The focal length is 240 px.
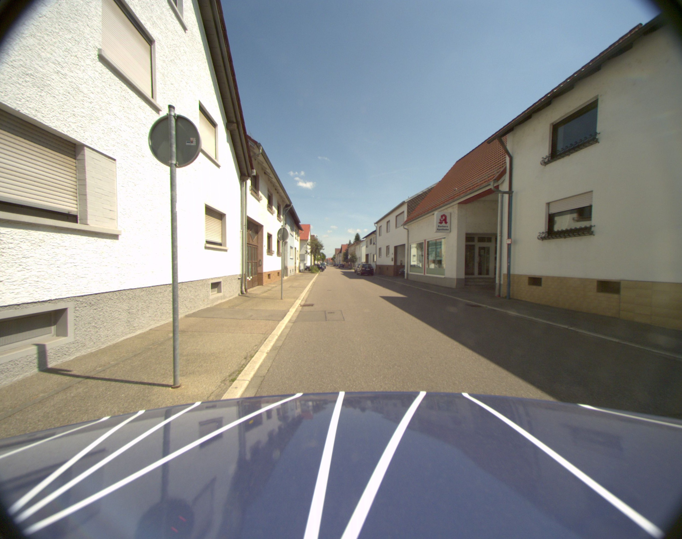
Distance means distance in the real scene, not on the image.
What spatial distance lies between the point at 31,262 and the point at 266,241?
1223 cm

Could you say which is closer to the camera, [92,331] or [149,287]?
[92,331]

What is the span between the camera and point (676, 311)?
5.32 m

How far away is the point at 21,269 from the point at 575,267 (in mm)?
12082

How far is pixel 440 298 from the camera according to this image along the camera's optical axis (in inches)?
467

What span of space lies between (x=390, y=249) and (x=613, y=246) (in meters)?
21.8

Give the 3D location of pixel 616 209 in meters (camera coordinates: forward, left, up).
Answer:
(6.40, -7.34, 1.67)

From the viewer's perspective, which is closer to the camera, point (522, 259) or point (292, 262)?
point (522, 259)

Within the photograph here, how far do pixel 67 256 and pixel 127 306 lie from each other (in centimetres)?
135

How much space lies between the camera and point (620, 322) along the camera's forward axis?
6321mm

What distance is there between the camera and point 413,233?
69.4ft

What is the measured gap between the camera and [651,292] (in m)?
5.72

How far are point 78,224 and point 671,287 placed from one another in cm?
1159

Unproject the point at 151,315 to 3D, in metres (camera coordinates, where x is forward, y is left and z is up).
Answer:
(5.11, 4.08, -0.93)

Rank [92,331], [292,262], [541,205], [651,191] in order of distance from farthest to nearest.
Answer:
[292,262] > [541,205] > [651,191] > [92,331]

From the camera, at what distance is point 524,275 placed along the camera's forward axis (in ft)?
30.8

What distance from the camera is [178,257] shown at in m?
6.02

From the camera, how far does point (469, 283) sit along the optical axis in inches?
570

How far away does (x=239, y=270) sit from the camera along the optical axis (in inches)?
405

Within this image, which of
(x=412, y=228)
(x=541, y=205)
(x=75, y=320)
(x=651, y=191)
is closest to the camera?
(x=75, y=320)

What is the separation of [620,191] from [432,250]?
440 inches

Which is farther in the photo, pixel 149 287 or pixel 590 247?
pixel 590 247

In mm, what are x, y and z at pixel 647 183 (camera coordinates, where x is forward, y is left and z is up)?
(5810, -7391, 2150)
